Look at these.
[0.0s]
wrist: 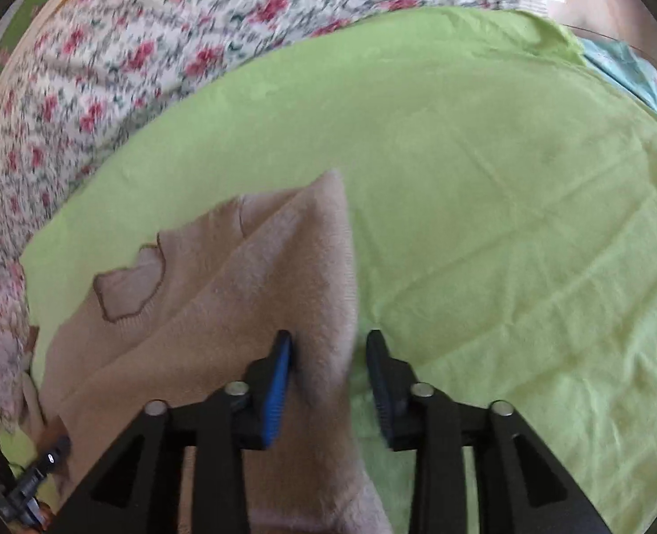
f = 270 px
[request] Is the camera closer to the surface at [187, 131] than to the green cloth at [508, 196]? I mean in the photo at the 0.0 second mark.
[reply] no
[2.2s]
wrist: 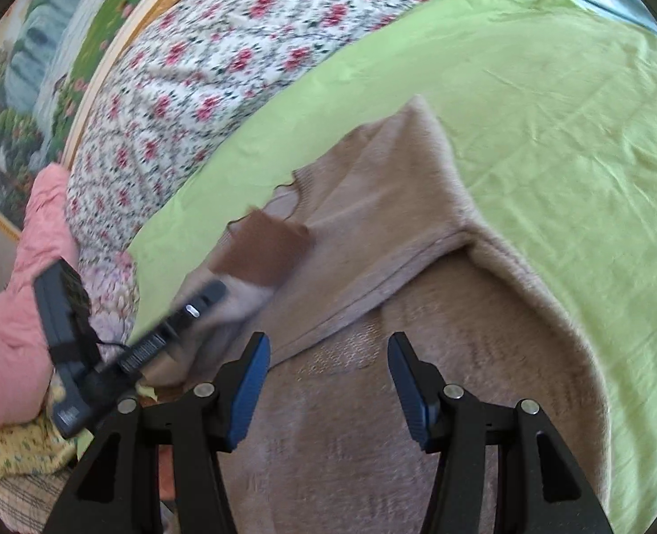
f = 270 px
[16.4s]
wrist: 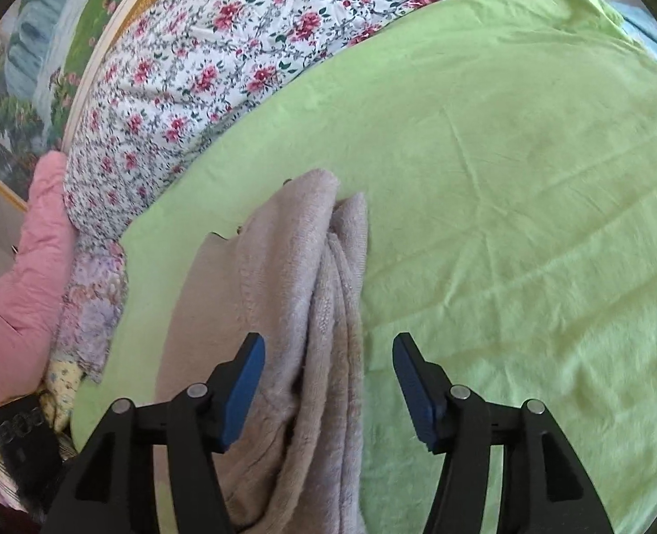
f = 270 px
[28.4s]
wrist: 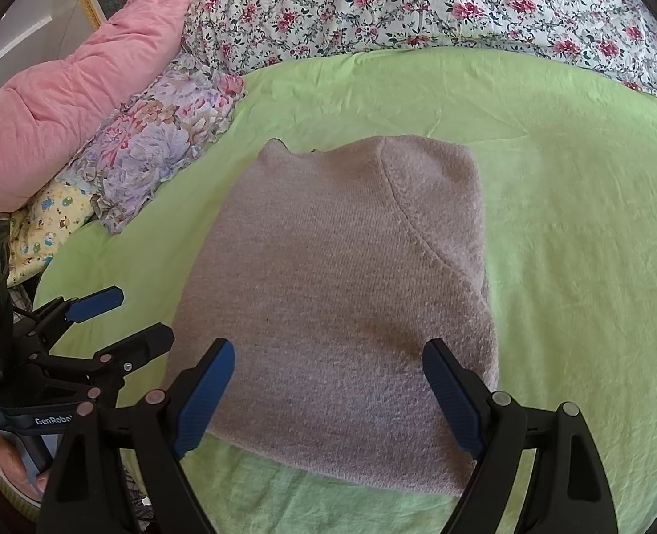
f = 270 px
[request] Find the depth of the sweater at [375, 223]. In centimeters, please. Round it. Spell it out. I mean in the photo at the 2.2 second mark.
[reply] twenty centimetres
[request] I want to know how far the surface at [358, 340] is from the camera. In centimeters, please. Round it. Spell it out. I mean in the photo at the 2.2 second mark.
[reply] sixteen centimetres
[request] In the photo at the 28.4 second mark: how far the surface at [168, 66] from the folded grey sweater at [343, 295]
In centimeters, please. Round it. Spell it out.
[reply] seventy-three centimetres
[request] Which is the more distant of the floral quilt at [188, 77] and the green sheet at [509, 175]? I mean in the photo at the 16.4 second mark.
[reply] the floral quilt
